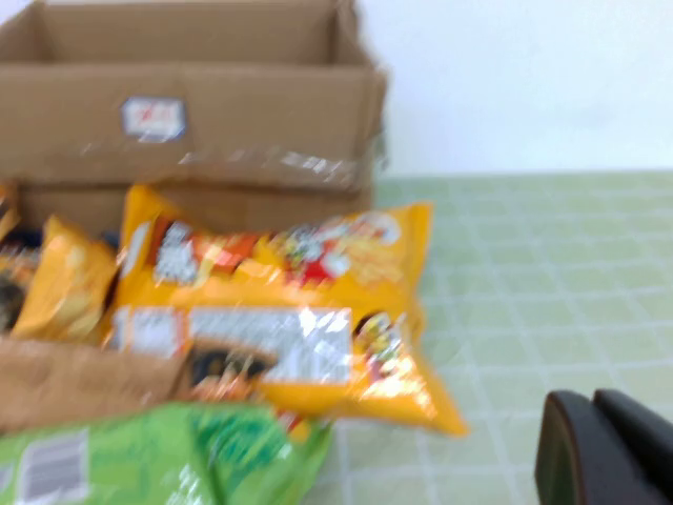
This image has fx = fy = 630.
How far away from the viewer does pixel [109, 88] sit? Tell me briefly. Looks like 16.5 in.
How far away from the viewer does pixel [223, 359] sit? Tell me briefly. Looks like 15.2 in.
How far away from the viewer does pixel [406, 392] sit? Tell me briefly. Looks like 15.3 in.
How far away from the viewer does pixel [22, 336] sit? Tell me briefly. Looks like 14.4 in.
